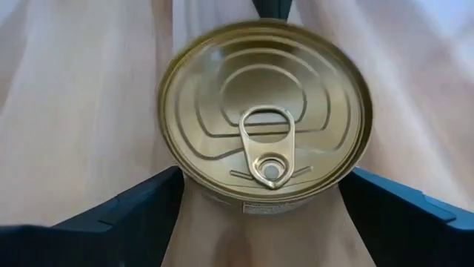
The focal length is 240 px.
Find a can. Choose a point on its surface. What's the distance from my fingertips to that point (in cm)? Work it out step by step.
Where the fingertips would meet: at (265, 174), depth ≈ 10.9 cm
Can: at (263, 118), depth ≈ 9.0 cm
Ahead = object depth - fingertip depth = 9.0 - 10.9 = -1.9 cm
Right of the fingertips ≈ -0.3 cm
Down from the fingertips ≈ -2.4 cm
Distance = sqrt(ahead^2 + right^2 + down^2) = sqrt((-1.9)^2 + (-0.3)^2 + (-2.4)^2) = 3.1 cm
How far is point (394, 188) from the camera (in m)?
0.079
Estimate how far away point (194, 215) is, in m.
0.107
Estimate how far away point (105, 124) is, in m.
0.129
